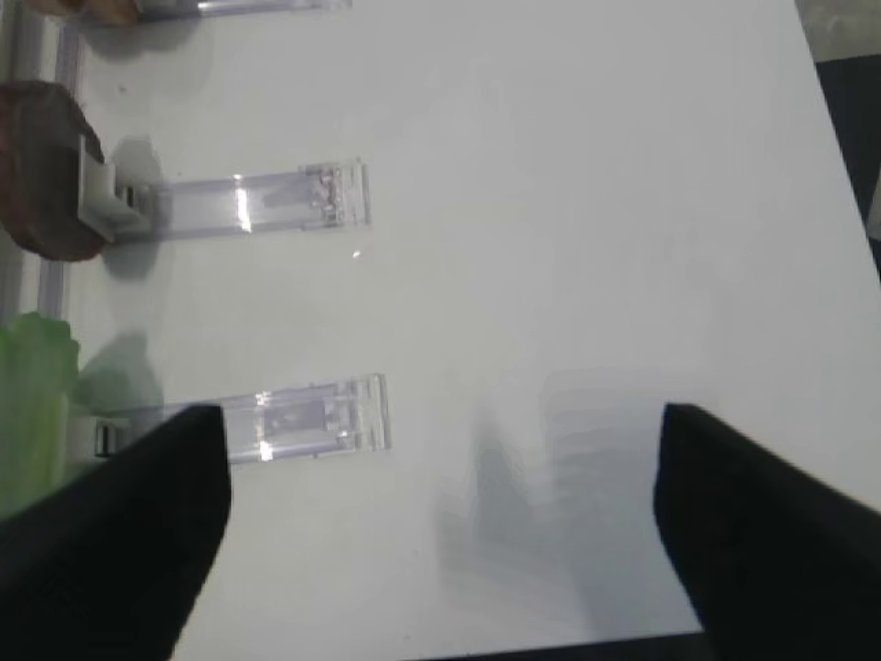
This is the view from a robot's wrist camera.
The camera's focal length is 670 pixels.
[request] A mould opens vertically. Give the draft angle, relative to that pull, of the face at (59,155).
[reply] Approx. 2 degrees
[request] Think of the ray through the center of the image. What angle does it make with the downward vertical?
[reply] Approx. 15 degrees
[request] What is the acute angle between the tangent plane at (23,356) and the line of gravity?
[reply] Approx. 2 degrees
